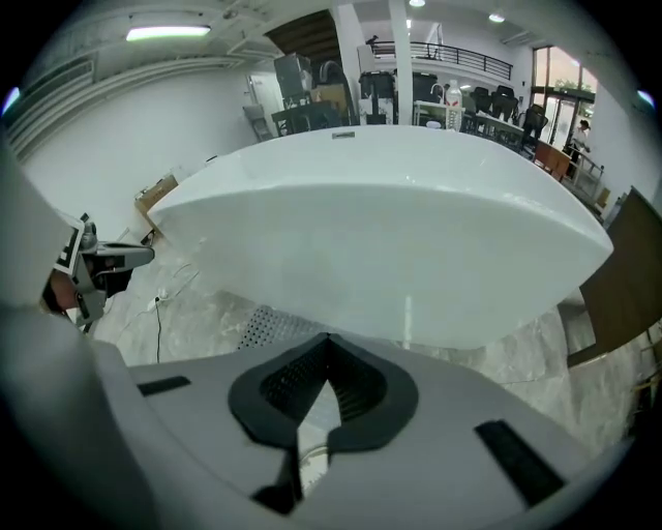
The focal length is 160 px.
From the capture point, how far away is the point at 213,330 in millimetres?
636

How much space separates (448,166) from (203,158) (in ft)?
12.663

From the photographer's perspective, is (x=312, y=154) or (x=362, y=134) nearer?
(x=362, y=134)

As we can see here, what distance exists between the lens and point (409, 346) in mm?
499

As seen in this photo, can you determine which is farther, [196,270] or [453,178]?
[196,270]

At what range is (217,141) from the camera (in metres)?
2.409

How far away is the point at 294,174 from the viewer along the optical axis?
0.811 m

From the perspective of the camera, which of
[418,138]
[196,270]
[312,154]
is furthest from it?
[196,270]

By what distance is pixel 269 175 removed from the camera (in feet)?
2.792

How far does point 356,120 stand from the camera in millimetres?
2183

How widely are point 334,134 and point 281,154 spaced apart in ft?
1.047

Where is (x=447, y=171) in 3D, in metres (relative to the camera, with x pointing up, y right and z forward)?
(0.394, 0.522, 0.556)

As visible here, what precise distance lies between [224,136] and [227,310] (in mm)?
3892

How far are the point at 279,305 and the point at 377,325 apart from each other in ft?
1.317

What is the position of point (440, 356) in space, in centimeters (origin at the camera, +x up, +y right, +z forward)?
(-35.7, 39.6, 44.8)

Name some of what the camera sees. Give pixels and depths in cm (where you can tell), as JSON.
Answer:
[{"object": "bath mat", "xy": [271, 325], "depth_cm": 62.2}, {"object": "bathtub", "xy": [394, 239]}]

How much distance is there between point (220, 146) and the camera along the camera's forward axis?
8.240 ft

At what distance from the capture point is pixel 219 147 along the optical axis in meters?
2.500
